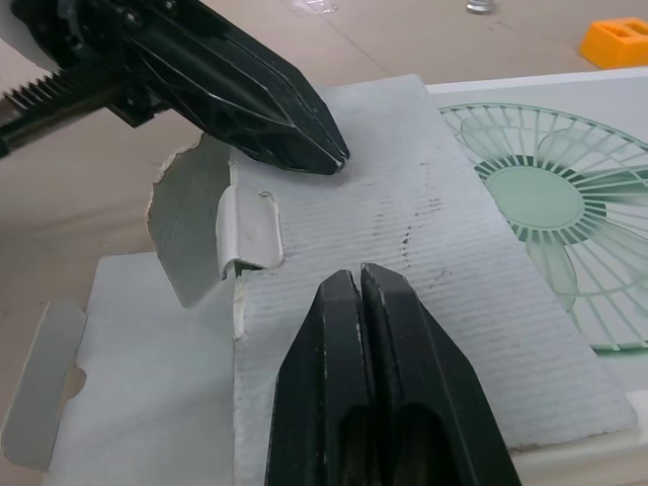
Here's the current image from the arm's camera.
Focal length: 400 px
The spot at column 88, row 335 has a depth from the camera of 0.182 meters.
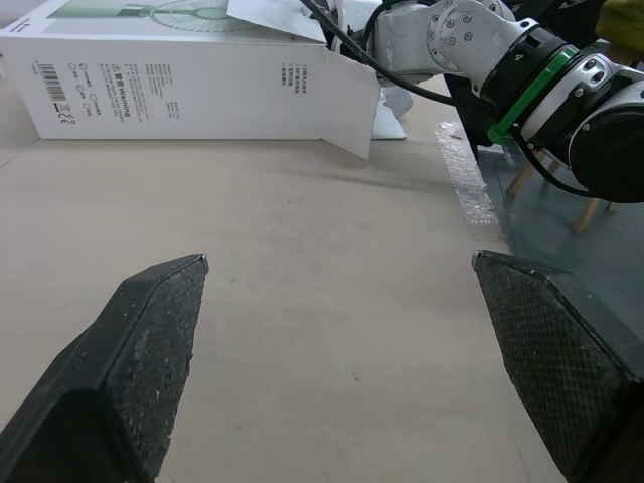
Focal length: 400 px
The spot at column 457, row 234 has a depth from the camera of 0.284 meters.
